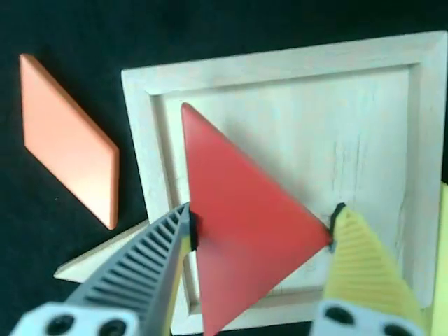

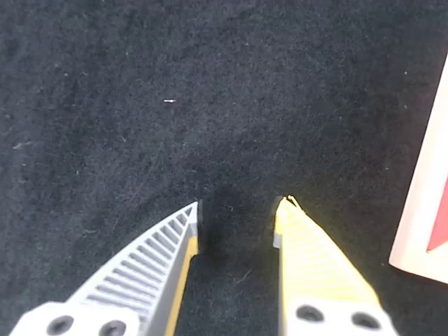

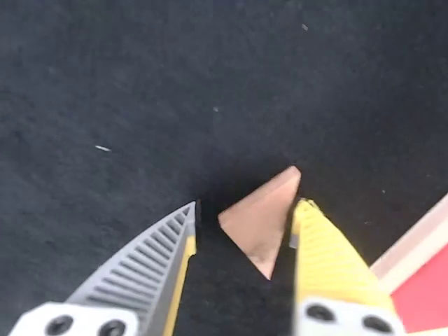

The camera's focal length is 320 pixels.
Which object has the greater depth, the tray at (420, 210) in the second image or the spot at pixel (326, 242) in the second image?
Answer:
the tray at (420, 210) in the second image
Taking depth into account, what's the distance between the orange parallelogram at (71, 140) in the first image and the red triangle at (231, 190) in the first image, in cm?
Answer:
6.7 centimeters
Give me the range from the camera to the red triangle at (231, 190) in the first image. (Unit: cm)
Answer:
11.4 centimeters
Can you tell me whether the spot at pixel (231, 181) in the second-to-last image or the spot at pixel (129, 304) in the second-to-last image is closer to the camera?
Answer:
the spot at pixel (129, 304) in the second-to-last image
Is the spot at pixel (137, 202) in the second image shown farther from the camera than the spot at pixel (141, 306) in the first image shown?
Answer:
yes
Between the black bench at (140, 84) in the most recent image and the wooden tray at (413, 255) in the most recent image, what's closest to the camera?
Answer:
the black bench
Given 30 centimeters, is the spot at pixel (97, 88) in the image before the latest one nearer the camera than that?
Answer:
yes
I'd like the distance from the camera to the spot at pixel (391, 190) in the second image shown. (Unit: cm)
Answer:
14.5 centimeters
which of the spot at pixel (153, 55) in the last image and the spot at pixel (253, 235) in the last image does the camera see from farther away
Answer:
the spot at pixel (253, 235) in the last image
